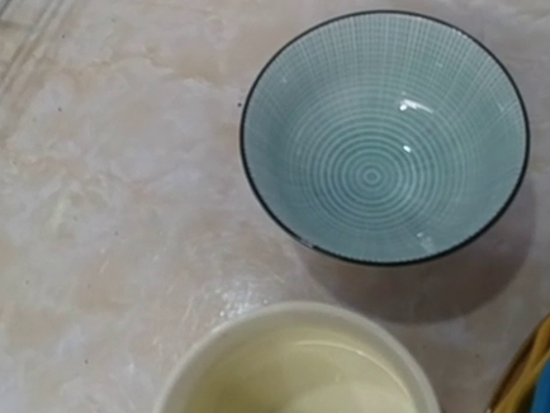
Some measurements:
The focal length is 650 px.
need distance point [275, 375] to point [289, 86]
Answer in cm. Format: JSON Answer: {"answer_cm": 12.3}
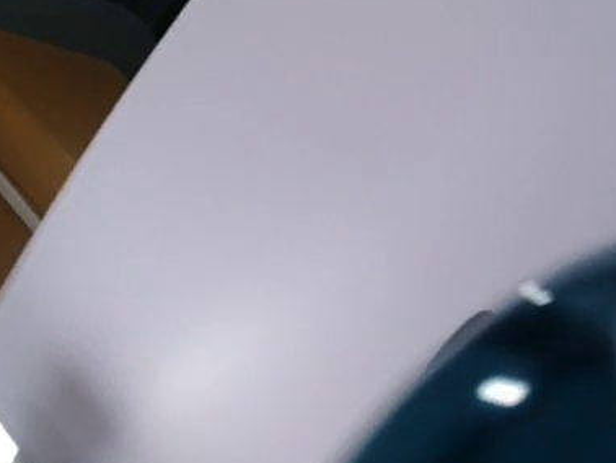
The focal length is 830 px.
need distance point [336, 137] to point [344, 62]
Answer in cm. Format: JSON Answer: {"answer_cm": 6.8}
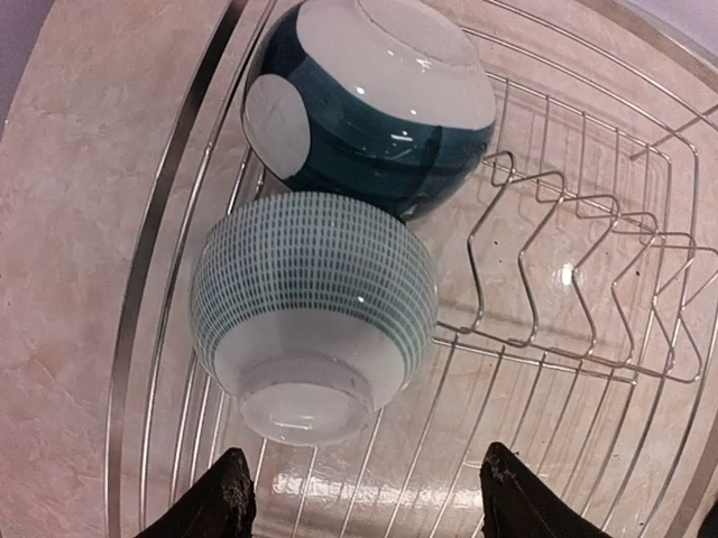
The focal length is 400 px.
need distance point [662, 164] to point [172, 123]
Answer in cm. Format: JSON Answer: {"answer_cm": 38.2}
